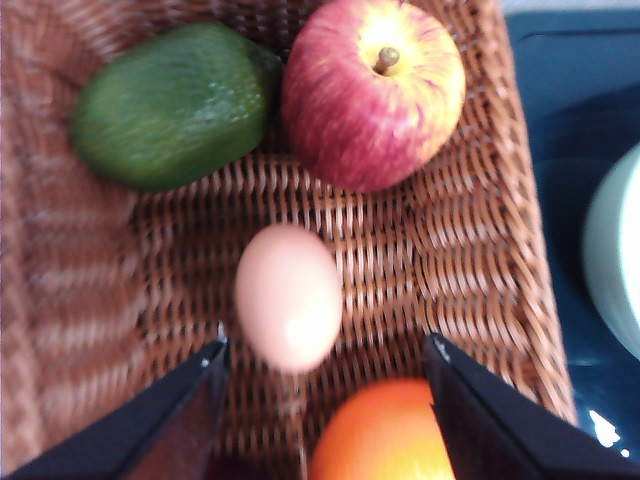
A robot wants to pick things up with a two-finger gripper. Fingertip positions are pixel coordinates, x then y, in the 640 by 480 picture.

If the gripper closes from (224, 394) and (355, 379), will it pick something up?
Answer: No

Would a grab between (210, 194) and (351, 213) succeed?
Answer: No

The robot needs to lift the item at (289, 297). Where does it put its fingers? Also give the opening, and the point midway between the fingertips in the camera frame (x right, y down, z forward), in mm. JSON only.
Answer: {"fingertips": [[208, 297], [353, 294]], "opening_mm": 65, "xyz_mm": [-22, 25, 205]}

